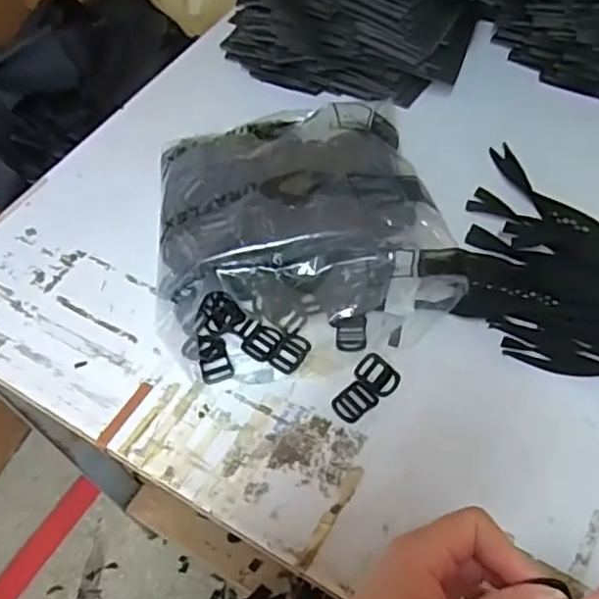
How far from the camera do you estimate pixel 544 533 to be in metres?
0.45

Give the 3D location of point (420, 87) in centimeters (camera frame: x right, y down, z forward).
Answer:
(13.9, -24.4, 72.1)

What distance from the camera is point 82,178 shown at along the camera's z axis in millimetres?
690

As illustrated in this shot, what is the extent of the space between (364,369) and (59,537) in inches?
35.83

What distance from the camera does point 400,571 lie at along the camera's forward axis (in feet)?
0.96

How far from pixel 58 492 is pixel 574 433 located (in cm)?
107.1

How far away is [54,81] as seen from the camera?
888mm

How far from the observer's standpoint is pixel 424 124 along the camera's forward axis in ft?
2.25

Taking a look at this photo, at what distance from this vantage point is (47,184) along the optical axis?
68.6 centimetres

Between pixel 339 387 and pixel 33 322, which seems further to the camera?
pixel 33 322

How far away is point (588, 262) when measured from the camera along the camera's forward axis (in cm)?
55.6

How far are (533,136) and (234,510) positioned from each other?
625 millimetres

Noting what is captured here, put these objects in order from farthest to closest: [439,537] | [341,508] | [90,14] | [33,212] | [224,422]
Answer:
[90,14]
[33,212]
[224,422]
[341,508]
[439,537]

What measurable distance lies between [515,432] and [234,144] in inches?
14.56

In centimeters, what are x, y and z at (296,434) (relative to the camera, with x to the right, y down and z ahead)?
(-0.2, 10.8, 49.9)

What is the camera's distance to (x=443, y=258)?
0.54 m

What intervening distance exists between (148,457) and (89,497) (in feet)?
2.63

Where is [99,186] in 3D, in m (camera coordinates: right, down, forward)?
(-0.218, -0.123, 0.683)

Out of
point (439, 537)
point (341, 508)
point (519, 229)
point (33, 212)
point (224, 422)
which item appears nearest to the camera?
point (439, 537)

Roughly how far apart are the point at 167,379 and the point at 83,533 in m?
0.80

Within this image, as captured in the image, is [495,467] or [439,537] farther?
[495,467]

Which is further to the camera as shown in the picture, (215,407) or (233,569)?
(233,569)

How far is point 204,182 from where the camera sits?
59.5 cm
